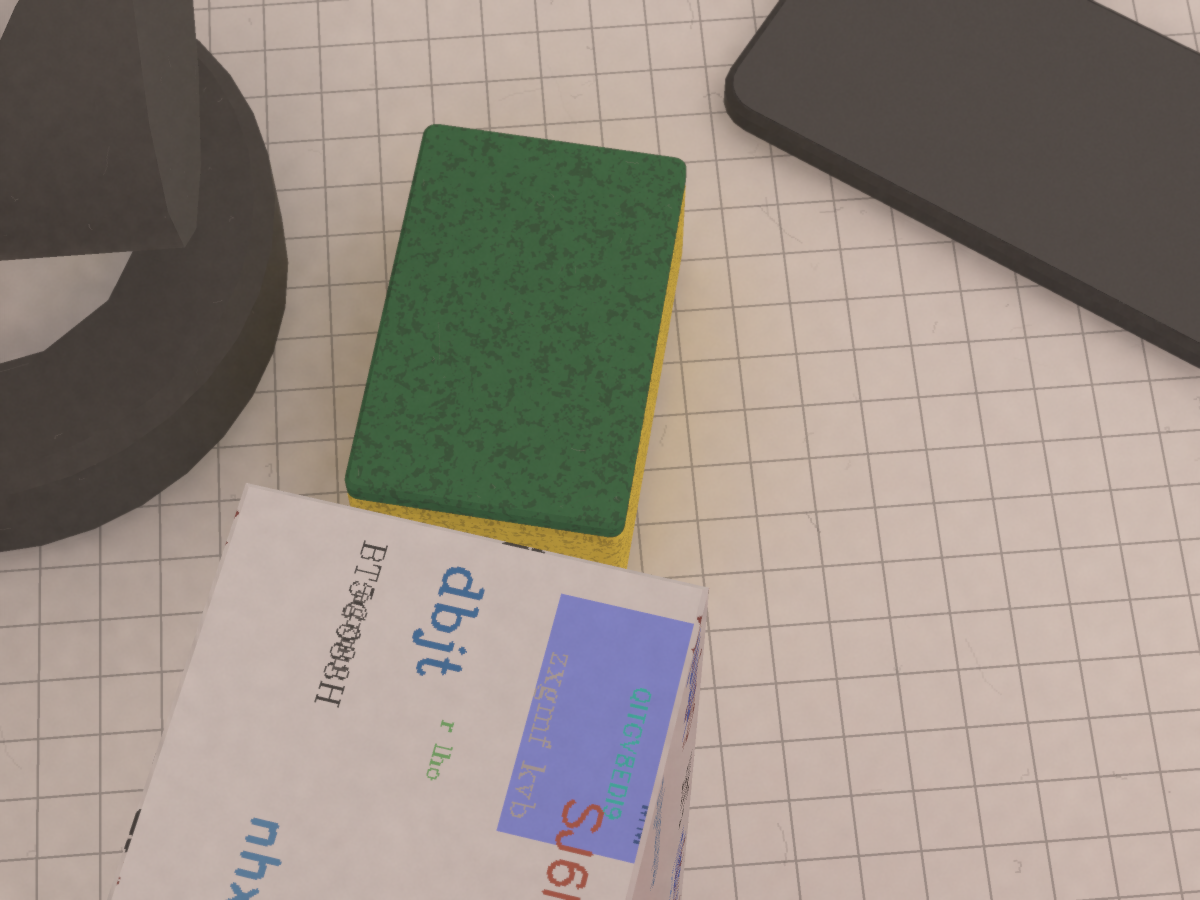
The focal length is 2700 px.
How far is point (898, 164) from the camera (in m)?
0.61
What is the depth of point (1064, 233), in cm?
60.1
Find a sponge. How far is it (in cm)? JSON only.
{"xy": [522, 342], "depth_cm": 55.6}
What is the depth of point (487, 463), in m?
0.54
